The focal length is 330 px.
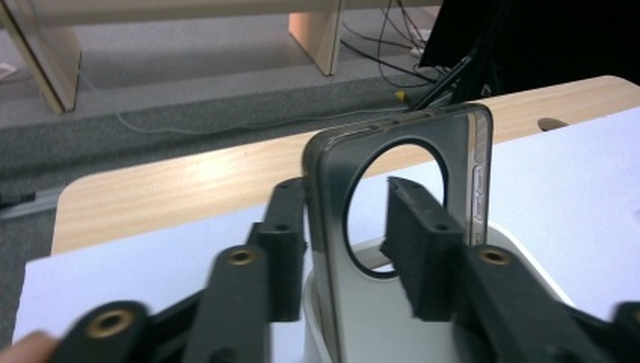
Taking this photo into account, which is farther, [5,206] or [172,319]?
[5,206]

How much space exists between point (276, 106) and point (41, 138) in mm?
942

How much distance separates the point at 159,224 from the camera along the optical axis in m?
0.271

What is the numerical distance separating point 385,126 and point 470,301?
2.62 inches

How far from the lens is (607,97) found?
485 mm

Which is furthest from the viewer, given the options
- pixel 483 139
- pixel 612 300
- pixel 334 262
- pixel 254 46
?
pixel 254 46

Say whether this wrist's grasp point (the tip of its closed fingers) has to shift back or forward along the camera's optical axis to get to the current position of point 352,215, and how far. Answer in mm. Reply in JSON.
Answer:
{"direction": "forward", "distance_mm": 152}

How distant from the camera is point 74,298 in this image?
0.667ft

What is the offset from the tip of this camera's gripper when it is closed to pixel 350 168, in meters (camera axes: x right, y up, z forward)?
(-0.001, 0.011, -0.019)

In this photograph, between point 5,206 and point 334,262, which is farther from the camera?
point 5,206

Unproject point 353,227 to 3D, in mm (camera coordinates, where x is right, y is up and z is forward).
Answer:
(27, -36, 257)

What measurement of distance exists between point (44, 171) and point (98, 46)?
949mm

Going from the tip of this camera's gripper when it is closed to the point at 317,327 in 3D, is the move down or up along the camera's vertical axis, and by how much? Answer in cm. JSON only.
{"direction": "down", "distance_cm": 3.9}

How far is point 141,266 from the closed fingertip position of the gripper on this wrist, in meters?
0.178

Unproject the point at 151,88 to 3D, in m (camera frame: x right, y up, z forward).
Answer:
(-0.793, 0.440, 1.537)

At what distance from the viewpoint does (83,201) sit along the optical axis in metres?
0.281

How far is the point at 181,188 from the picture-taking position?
0.300 meters

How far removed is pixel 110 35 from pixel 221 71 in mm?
765

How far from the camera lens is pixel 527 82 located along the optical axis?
1229mm

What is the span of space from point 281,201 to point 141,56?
2001 mm

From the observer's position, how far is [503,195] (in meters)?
0.299

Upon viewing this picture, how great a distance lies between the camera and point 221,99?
1521mm

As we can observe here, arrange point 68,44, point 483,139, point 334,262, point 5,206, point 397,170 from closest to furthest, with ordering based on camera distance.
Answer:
point 334,262 < point 483,139 < point 397,170 < point 5,206 < point 68,44

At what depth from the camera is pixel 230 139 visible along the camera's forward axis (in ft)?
4.391

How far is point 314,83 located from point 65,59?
113.0 centimetres

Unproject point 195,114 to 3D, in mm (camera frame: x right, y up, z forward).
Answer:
(-546, 297, 1434)

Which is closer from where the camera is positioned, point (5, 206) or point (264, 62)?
point (5, 206)
